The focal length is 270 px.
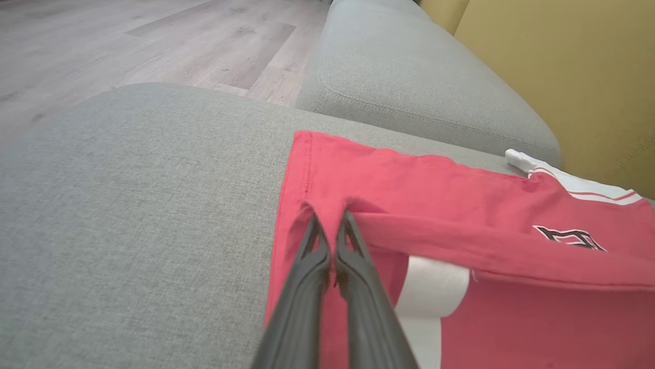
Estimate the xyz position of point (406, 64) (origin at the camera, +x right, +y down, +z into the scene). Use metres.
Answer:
(0.174, -0.263, 0.588)

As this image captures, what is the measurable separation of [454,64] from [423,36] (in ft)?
0.725

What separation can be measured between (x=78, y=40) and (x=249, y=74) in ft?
2.516

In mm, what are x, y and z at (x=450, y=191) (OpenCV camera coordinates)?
(112, 6, 240)

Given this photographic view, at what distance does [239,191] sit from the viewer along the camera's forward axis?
0.197m

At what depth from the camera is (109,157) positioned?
0.205m

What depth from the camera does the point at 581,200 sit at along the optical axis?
10.63 inches

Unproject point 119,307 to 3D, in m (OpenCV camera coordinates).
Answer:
(-0.104, 0.062, 0.127)

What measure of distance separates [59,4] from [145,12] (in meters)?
0.445

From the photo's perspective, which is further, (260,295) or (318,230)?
(260,295)

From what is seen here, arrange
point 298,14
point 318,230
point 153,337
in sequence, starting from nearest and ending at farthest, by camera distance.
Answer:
point 318,230 → point 153,337 → point 298,14

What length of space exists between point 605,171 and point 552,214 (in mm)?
427

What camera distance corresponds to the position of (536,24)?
0.752 metres

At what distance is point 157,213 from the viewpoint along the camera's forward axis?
0.172 meters

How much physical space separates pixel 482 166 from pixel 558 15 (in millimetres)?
721

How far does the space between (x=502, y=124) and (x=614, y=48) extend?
0.975 feet

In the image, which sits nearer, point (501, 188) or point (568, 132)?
point (501, 188)

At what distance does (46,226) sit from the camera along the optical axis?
152 millimetres

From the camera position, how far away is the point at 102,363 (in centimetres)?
11.0

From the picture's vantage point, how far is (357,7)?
1.087 metres

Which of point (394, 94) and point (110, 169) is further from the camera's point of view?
point (394, 94)

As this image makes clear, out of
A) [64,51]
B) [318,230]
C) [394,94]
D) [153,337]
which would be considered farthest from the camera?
[64,51]

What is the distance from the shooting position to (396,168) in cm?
25.3
